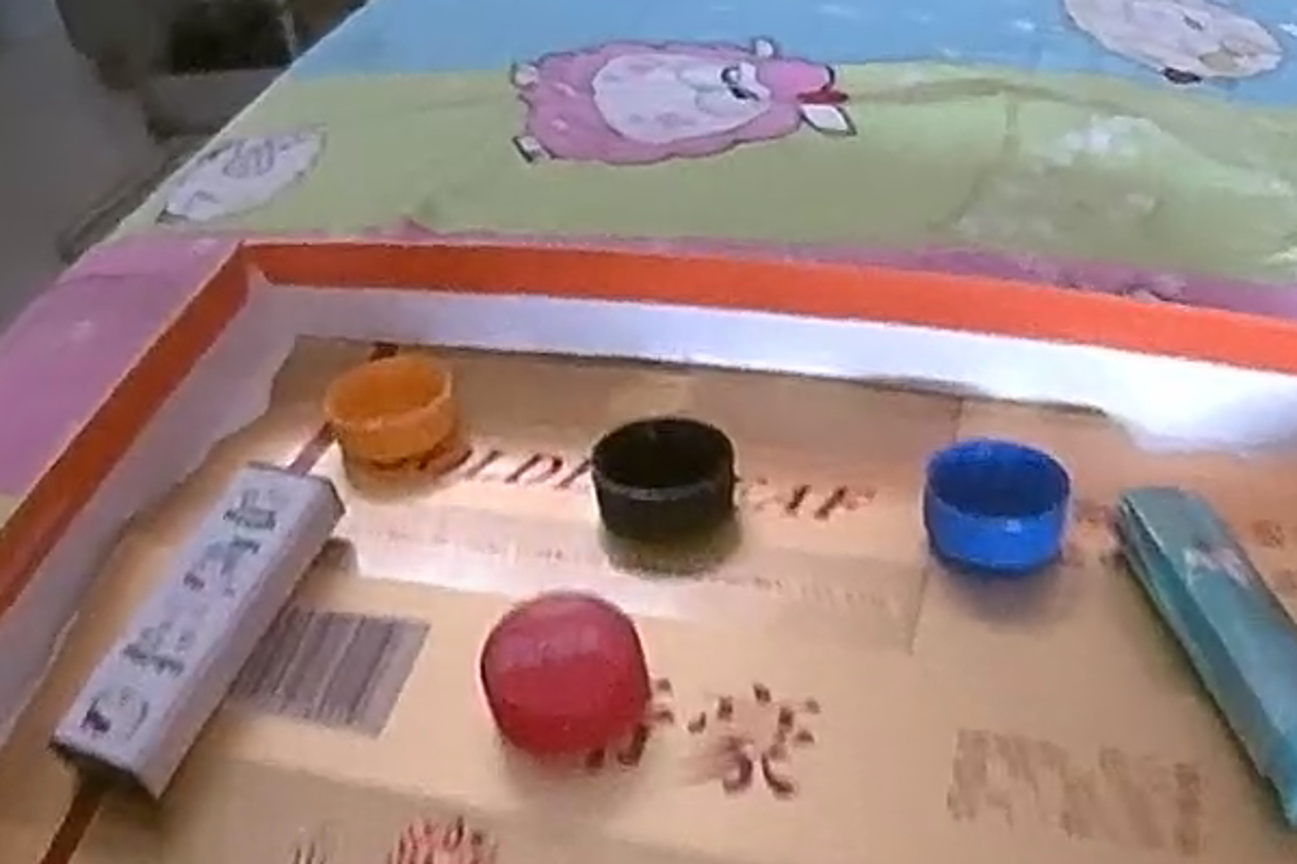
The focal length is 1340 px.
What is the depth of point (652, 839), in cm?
22.5
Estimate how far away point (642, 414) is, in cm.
30.9
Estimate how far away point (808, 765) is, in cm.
22.9
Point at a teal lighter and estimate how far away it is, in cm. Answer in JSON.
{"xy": [1250, 652], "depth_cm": 21.6}
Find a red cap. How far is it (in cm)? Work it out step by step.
Position in the image: (564, 672)
Edges: (482, 691), (646, 658)
Apparent span = √((646 − 482)² + (691 − 658)²) = 167 px
Real span ≈ 2.9 cm
Depth = focal length × real span ÷ apparent span = 1340 × 2.9 ÷ 167 = 23.3 cm
